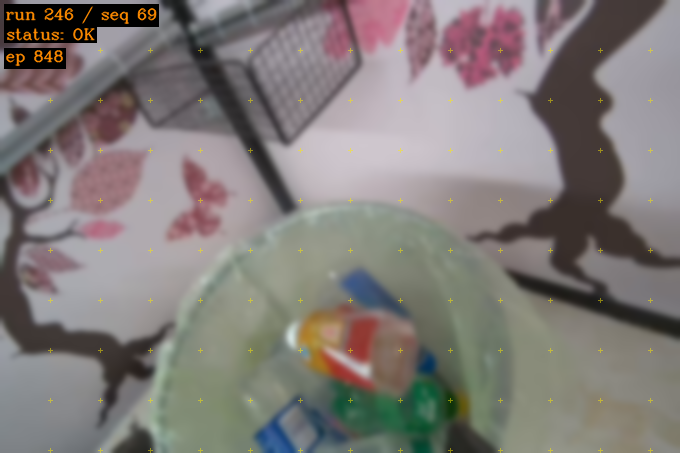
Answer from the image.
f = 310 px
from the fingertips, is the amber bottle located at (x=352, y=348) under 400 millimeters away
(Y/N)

Y

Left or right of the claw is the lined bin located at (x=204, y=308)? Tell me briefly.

Should be left.

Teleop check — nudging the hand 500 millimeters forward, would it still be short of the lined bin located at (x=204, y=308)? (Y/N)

N

